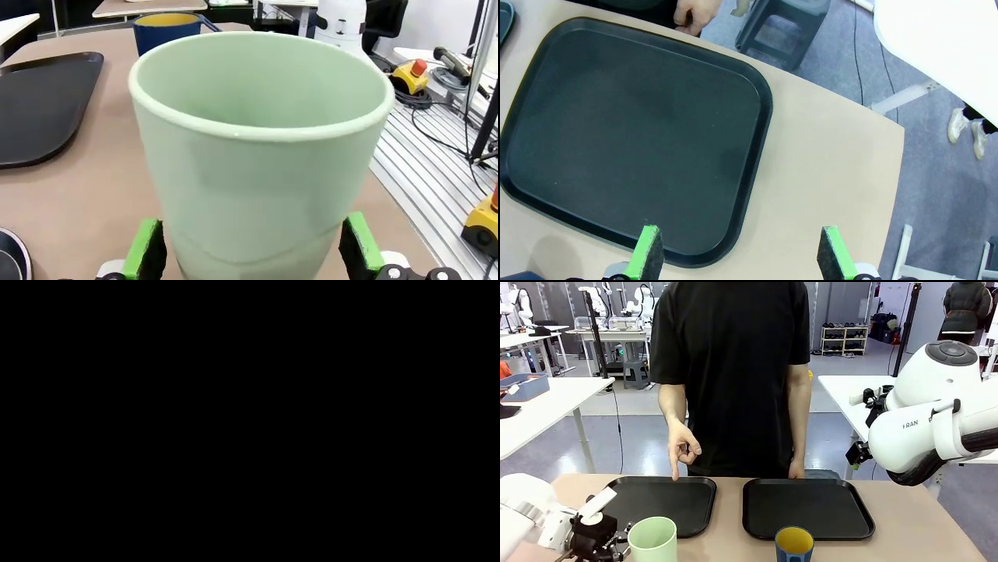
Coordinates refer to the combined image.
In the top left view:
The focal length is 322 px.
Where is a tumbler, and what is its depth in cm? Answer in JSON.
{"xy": [257, 174], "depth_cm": 7.4}
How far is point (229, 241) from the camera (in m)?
0.09
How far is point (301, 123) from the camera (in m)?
0.15
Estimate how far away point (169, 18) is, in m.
0.36
